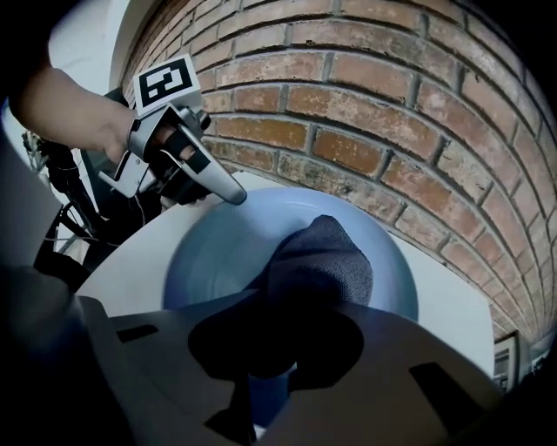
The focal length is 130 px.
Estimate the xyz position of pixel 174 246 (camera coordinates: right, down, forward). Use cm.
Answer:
(-14.0, 2.9, 14.8)

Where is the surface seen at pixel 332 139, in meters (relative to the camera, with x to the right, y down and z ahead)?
(0.082, -0.132, 0.175)

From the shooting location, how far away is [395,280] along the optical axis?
116 mm

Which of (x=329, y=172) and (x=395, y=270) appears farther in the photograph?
(x=329, y=172)

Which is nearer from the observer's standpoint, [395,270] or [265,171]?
[395,270]

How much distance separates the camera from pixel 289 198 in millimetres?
191

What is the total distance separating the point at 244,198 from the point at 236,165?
19.8 centimetres

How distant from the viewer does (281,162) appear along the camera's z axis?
0.245m

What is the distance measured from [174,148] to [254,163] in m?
0.195

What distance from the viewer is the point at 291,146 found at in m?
0.215

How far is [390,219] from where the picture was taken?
19.3 centimetres

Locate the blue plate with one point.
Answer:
(209, 253)

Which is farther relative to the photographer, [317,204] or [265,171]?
[265,171]

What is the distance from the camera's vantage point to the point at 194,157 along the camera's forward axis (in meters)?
0.109

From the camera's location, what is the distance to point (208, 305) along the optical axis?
0.195 feet

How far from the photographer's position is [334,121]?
156 millimetres

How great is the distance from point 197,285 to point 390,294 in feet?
0.675

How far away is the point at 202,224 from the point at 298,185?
19.1cm
